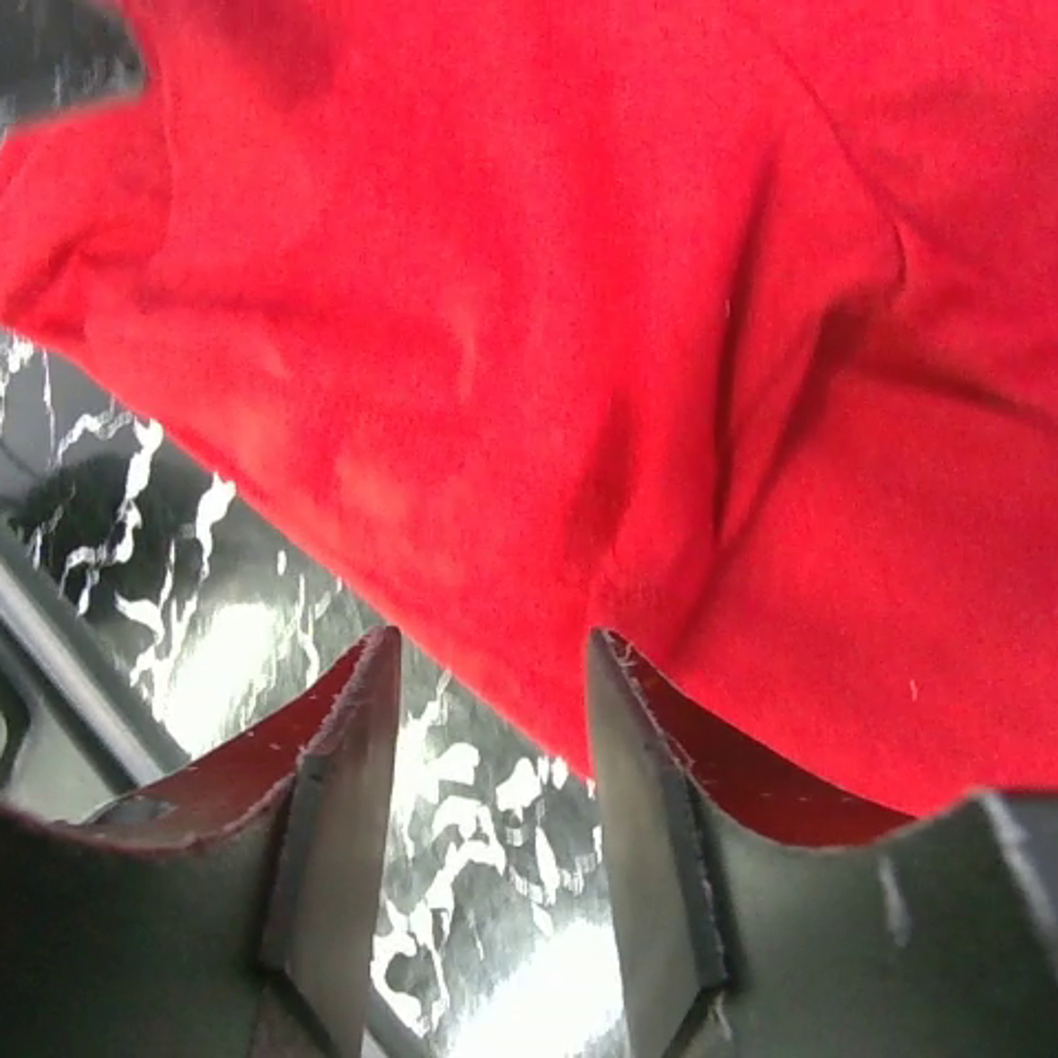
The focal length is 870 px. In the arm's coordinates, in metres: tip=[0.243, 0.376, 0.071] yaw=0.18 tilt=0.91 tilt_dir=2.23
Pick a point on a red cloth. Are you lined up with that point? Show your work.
Red cloth: at (748, 336)
Going straight down, the gripper lands at: (607, 606)
Offset right in the image ≈ 0.032 m
Offset up in the image ≈ 0.056 m
Image right, in the arm's axes = (cos(yaw), sin(yaw)) = (cos(0.18), sin(0.18)) = (0.984, 0.179)
Image up, in the arm's axes = (-sin(yaw), cos(yaw)) = (-0.179, 0.984)
Move = offset right × image right + offset up × image up = 0.032 × (0.984, 0.179) + 0.056 × (-0.179, 0.984) = (0.021, 0.061) m
Goal = tip + move = (0.243, 0.376) + (0.021, 0.061) = (0.264, 0.437) m
Length of the move = √(0.021² + 0.061²) = 0.065 m
Lined up (within 0.02 m)? 0.065 ≥ 0.02, so no
